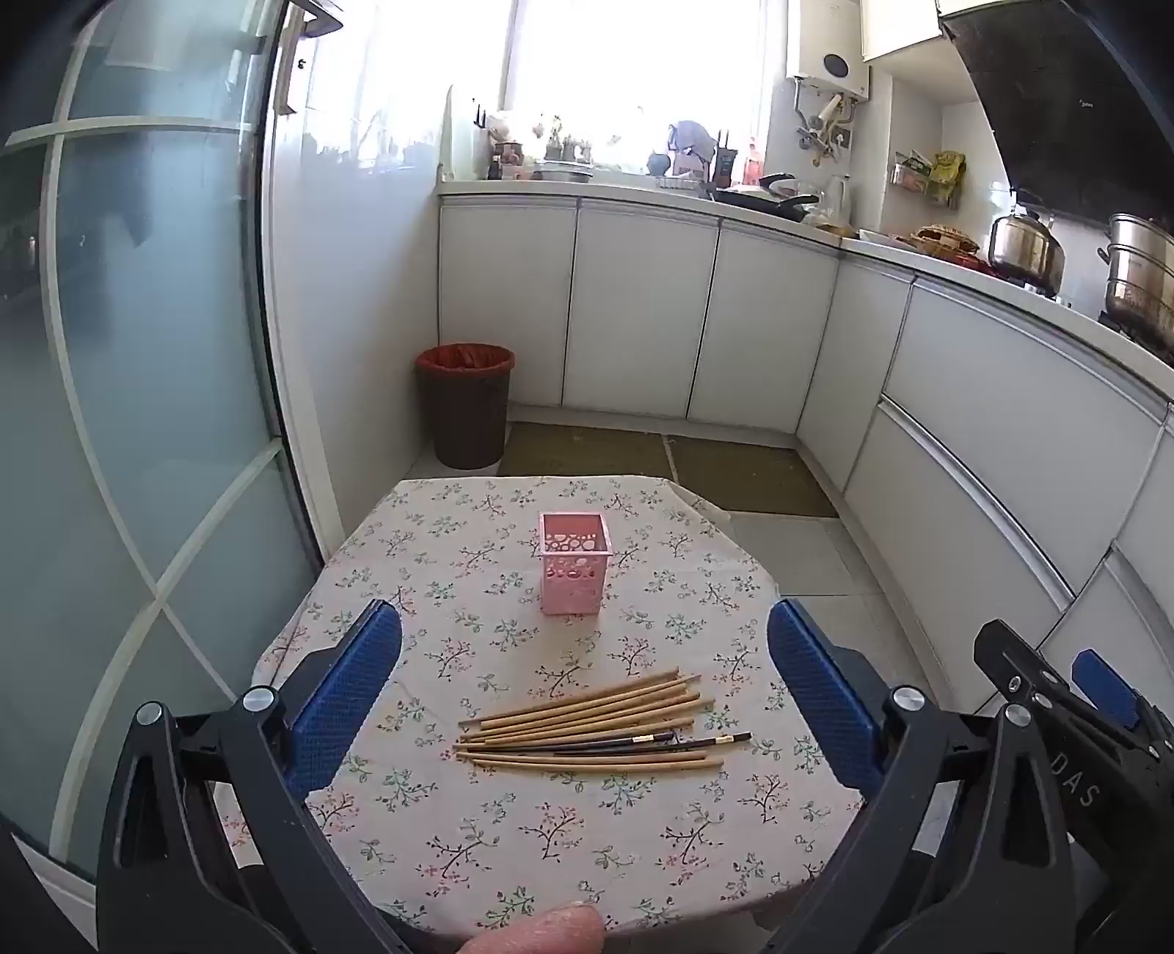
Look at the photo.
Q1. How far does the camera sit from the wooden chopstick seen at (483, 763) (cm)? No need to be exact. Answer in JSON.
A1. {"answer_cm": 36}

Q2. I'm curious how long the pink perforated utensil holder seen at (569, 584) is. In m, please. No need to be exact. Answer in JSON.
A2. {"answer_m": 0.12}

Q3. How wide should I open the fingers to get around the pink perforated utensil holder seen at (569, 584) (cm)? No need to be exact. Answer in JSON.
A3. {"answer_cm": 7}

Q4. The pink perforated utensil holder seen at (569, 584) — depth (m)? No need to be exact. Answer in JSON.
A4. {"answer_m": 0.50}

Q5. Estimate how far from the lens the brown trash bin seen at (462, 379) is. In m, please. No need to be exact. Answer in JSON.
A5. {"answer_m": 1.09}

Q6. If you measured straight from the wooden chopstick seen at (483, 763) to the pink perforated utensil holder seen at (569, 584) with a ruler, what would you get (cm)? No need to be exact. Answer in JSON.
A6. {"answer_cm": 22}

